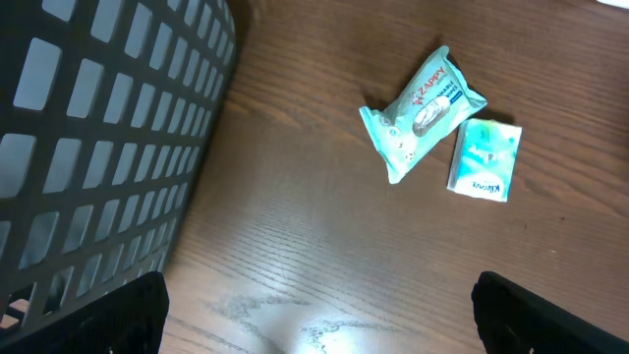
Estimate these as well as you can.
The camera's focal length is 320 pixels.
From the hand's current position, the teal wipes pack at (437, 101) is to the right.
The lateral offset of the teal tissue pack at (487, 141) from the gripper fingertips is 163 mm right.
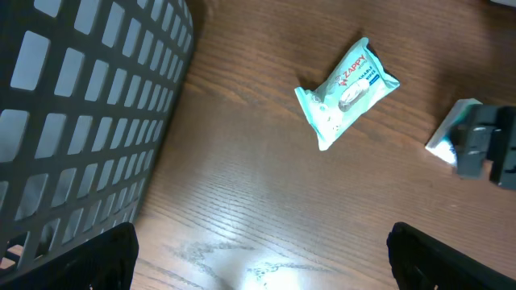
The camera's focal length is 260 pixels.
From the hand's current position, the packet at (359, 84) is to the right.
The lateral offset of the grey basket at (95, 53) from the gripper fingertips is 100 mm left.
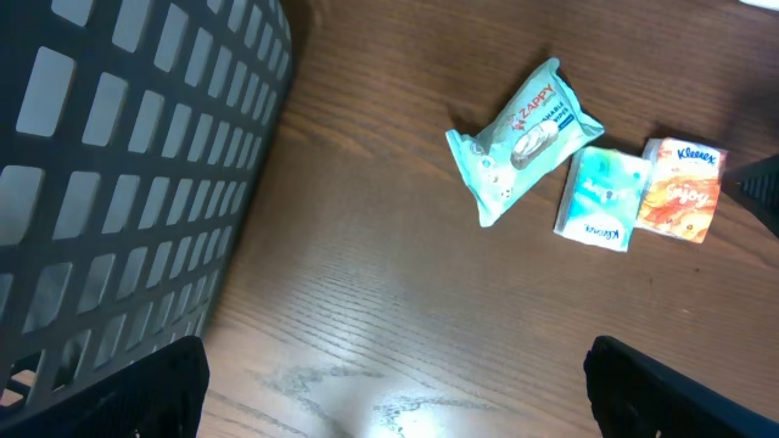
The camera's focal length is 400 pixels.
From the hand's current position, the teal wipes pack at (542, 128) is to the right.
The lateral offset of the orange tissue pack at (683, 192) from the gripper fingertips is 221 mm right.
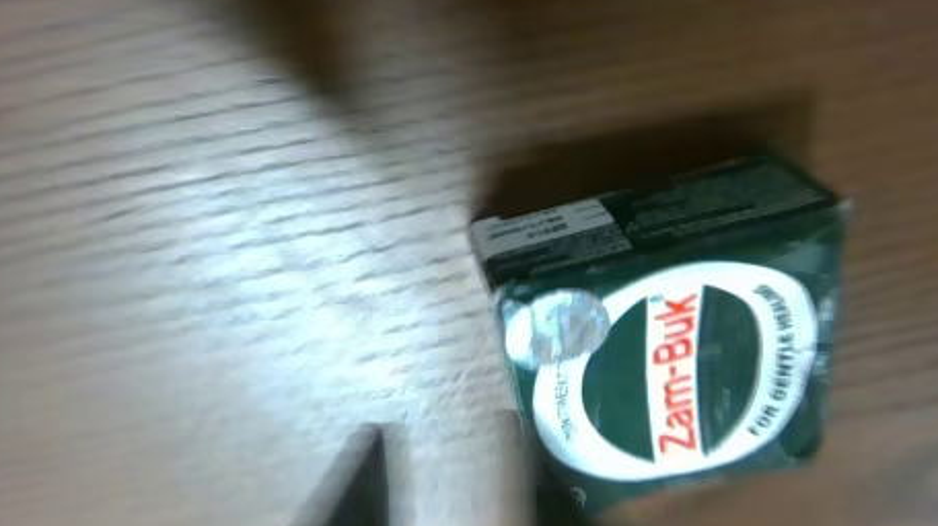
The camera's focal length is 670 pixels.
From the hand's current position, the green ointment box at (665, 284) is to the right.
